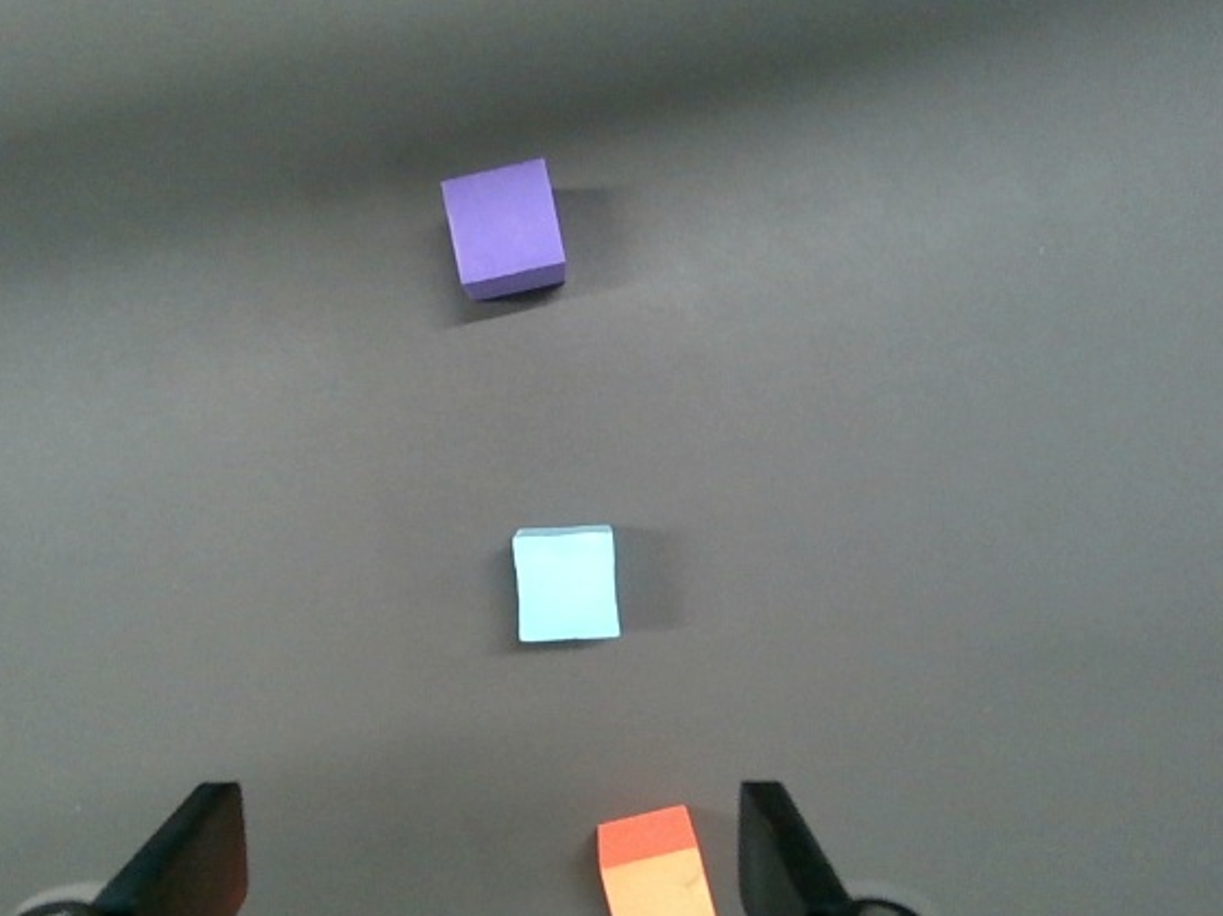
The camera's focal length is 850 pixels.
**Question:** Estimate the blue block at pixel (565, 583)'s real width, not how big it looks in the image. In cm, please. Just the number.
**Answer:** 5.9

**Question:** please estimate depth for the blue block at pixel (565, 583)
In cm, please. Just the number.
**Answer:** 49.8

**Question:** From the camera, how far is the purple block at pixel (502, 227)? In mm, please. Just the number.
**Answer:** 483

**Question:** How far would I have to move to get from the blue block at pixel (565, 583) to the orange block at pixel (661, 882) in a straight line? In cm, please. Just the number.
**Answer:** 19.1

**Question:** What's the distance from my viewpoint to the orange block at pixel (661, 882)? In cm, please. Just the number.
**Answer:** 50.7

